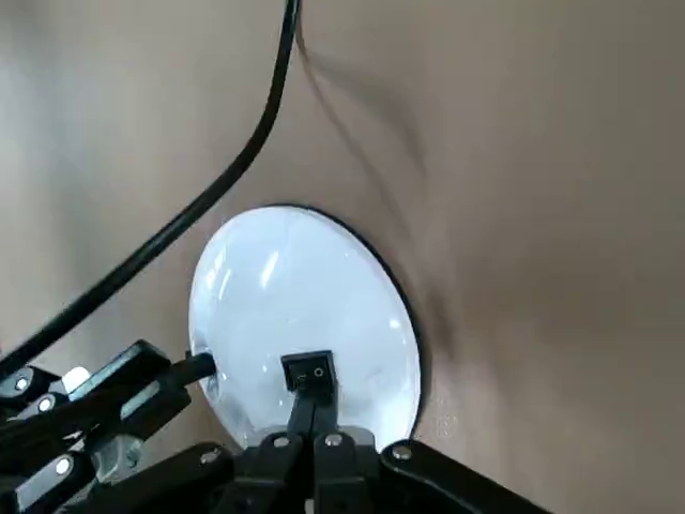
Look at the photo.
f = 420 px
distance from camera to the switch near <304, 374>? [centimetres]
17.0 cm

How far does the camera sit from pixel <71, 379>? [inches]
7.0 in

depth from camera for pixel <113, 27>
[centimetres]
25.2 cm

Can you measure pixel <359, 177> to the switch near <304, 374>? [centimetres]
8.4 cm

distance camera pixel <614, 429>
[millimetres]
131 mm

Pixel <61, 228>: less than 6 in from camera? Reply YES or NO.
NO

